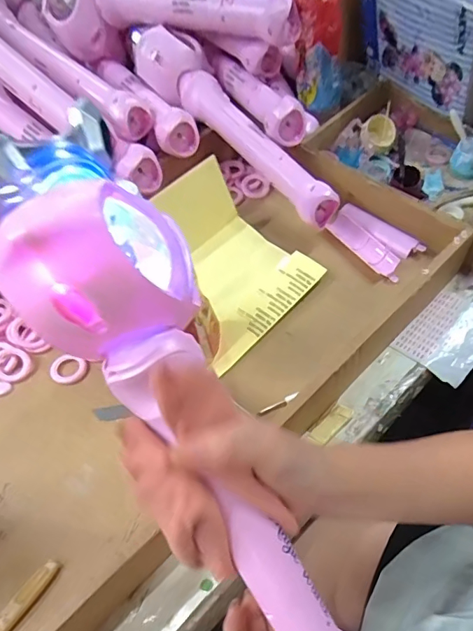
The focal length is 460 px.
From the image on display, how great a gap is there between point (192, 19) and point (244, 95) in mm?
94

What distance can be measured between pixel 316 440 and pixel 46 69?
0.558 metres

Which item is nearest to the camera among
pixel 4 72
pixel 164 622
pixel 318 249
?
pixel 164 622

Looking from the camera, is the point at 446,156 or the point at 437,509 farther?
the point at 446,156

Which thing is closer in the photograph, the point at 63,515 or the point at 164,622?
the point at 164,622

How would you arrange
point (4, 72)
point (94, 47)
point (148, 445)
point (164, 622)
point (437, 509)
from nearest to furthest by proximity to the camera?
point (148, 445), point (437, 509), point (164, 622), point (4, 72), point (94, 47)

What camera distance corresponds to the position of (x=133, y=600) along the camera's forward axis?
14.37 inches

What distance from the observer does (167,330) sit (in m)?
0.267

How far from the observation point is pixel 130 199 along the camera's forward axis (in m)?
0.261

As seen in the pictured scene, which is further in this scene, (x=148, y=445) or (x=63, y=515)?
(x=63, y=515)

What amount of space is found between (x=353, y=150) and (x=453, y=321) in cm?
28.7

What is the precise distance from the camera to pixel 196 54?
0.710 meters

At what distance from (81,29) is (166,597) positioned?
70.4cm

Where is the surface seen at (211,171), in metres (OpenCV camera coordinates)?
(-0.016, -0.146, 0.616)

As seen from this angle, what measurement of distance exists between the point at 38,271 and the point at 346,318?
1.201 ft

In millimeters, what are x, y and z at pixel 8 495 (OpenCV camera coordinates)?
(-211, 180, 454)

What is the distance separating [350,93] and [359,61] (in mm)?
73

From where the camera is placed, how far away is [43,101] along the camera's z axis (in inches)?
24.94

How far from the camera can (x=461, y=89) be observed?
25.79 inches

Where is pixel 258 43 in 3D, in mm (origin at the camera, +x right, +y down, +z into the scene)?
(43, -299, 672)

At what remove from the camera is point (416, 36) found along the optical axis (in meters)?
0.662

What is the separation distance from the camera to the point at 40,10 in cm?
79.0

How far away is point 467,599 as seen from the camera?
11.80 inches
